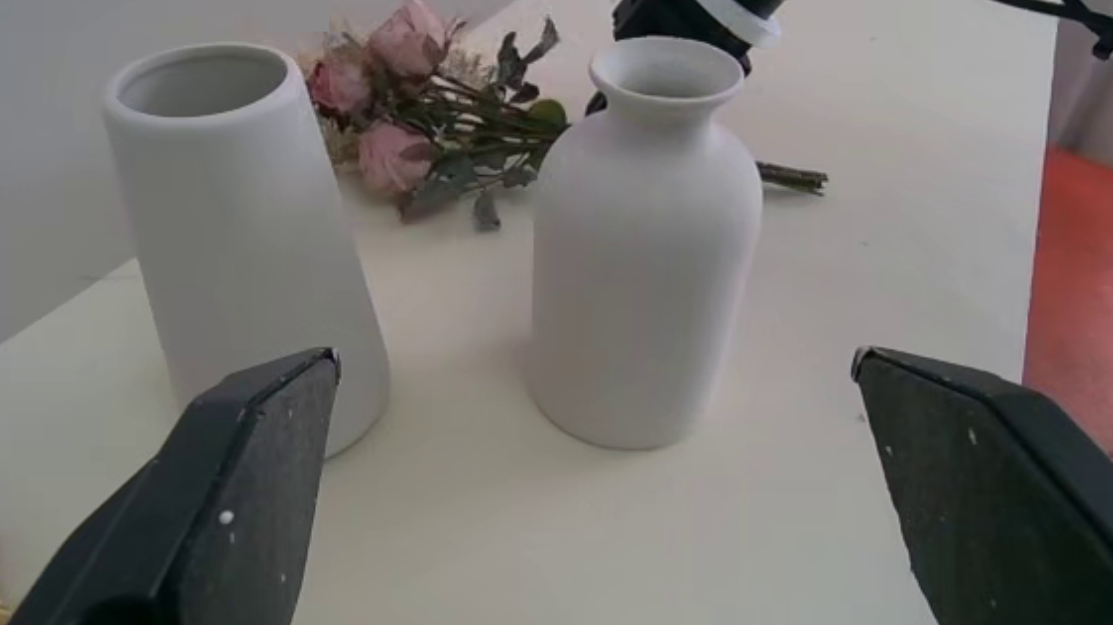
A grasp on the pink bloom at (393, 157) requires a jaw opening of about 4 centimetres.
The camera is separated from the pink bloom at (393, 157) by 42 centimetres.
